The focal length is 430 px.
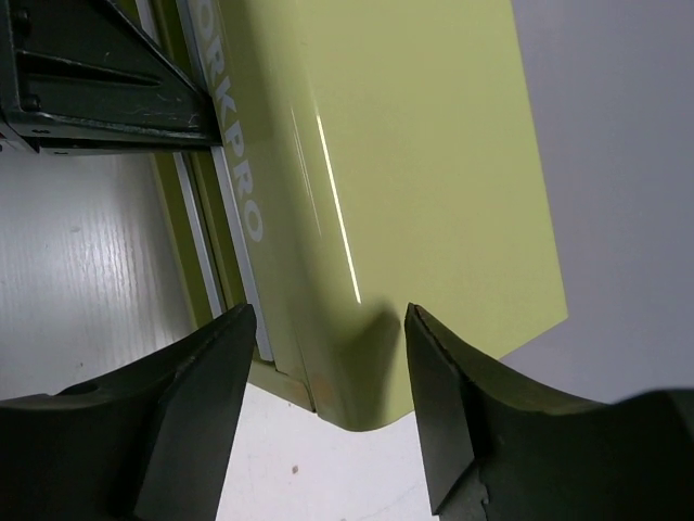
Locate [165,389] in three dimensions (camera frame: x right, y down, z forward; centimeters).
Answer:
(-3.4, 2.3, 7.8)

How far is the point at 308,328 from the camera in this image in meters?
0.156

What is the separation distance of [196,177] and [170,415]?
16.3cm

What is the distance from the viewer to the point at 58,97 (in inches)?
5.65

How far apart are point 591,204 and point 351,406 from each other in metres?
0.385

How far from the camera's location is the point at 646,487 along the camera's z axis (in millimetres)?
36

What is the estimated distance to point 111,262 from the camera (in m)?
0.288

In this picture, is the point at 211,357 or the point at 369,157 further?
the point at 369,157

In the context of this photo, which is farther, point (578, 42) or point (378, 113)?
point (578, 42)

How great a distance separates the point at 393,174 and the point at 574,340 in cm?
34.2

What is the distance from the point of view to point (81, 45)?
14.9 centimetres

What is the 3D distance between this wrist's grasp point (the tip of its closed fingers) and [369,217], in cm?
3.8

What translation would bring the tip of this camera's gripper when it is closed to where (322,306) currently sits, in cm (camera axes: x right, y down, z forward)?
(-0.2, -0.3, 0.0)

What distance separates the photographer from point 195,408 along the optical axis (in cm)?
9.3

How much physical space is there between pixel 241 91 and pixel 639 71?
525mm

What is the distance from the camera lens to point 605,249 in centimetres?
43.7

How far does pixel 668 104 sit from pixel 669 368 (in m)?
0.325

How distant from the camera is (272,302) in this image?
17.5 cm

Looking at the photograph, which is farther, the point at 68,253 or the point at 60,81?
the point at 68,253

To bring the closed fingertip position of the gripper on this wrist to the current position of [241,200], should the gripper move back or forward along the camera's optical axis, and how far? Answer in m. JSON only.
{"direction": "forward", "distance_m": 0.028}

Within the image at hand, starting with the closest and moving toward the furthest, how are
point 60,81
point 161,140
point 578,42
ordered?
1. point 60,81
2. point 161,140
3. point 578,42

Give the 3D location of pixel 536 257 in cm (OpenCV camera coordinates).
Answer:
(9.1, -0.4, 20.3)

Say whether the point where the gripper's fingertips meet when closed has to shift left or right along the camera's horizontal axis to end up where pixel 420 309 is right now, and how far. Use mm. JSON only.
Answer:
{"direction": "right", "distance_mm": 30}

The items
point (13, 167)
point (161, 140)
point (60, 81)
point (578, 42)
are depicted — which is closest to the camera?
point (60, 81)

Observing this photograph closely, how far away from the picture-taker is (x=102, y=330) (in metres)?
0.283

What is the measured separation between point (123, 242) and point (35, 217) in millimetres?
52

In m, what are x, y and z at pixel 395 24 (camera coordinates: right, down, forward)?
(0.019, -0.094, 0.164)
